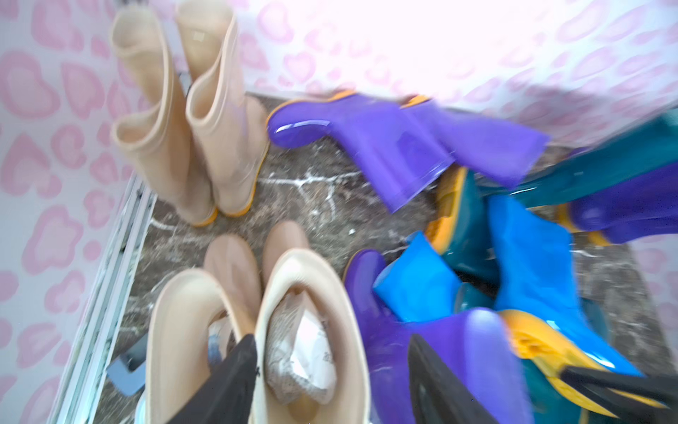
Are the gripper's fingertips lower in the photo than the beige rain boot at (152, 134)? Yes.
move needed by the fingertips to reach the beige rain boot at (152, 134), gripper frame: Left 141 mm, up 54 mm and forward 130 mm.
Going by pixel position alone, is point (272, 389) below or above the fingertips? Below.
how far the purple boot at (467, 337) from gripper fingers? Approx. 141 mm.
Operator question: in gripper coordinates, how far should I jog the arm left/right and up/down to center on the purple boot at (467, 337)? Right 105 mm and down 75 mm.
